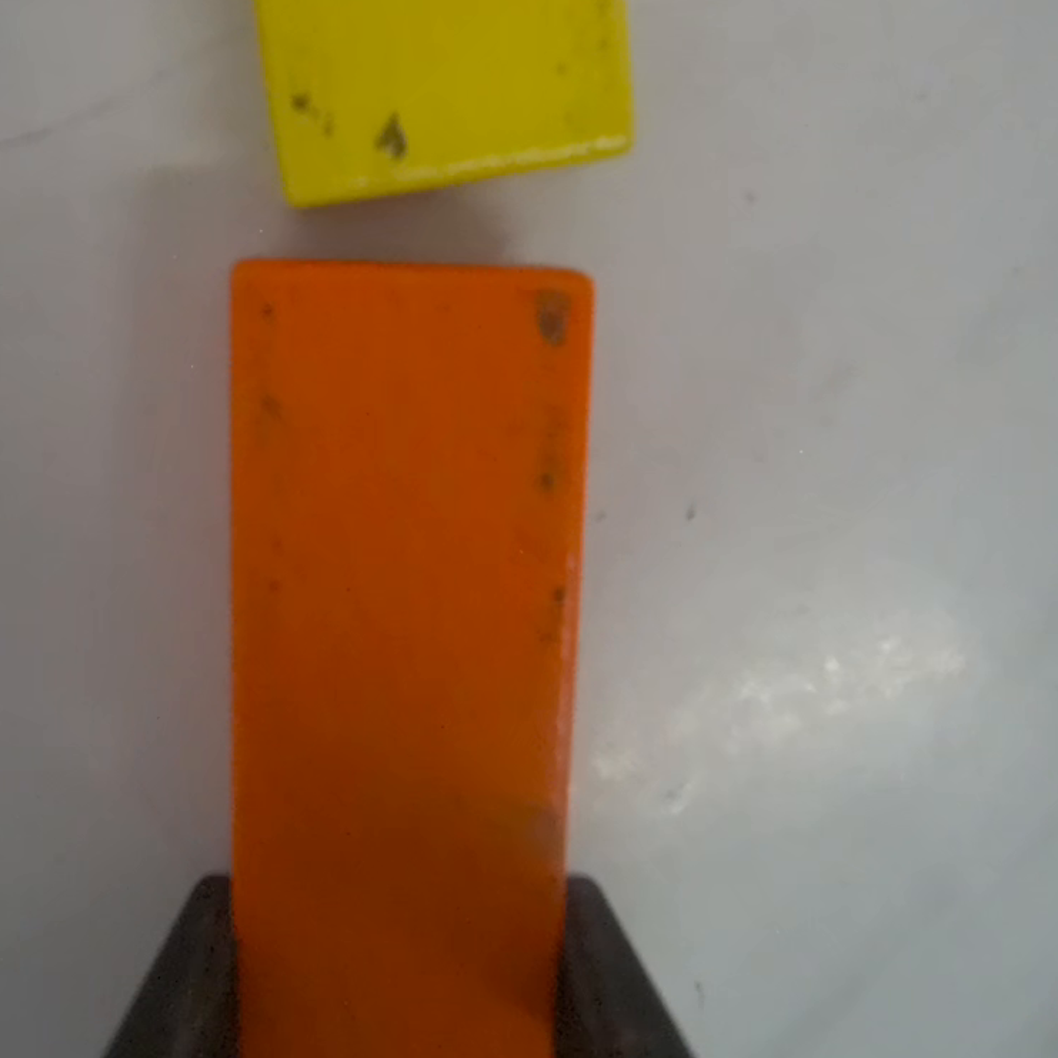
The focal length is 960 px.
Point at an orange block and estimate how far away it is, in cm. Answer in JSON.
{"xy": [403, 376], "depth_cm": 7.3}
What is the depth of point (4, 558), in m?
0.090
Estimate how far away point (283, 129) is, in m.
0.072
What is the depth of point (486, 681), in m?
0.077
